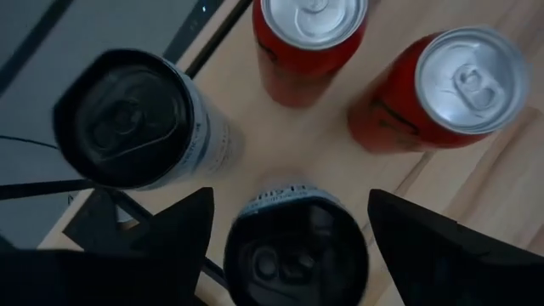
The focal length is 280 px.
Want the lid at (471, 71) closer to the image centre? Push it from which side, right or left?

right

Turning the picture 90 degrees clockwise into portrait, which half would hold the lid, the top or bottom?

bottom

